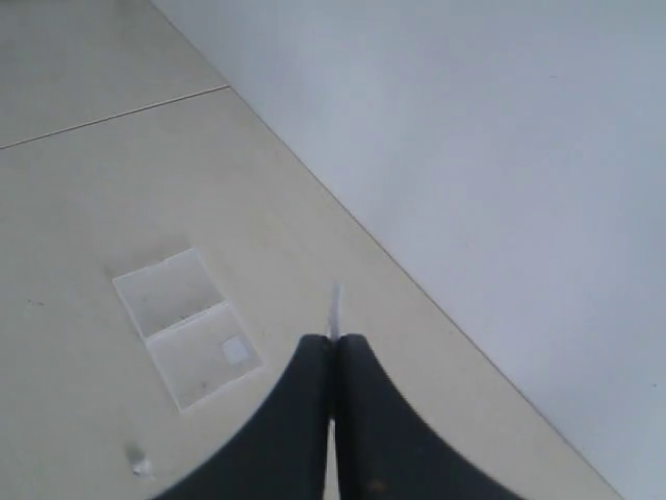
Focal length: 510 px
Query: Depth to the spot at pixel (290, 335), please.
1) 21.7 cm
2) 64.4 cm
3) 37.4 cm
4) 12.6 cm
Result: 2
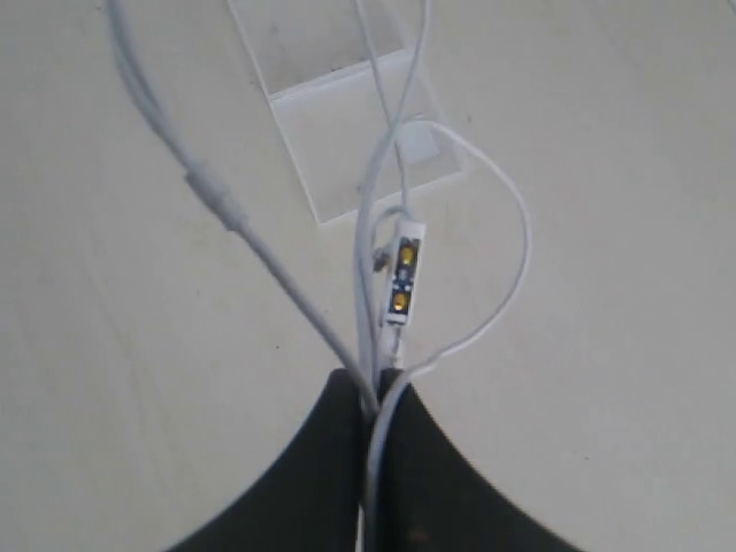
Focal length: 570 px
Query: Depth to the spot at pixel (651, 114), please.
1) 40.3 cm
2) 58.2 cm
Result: 1
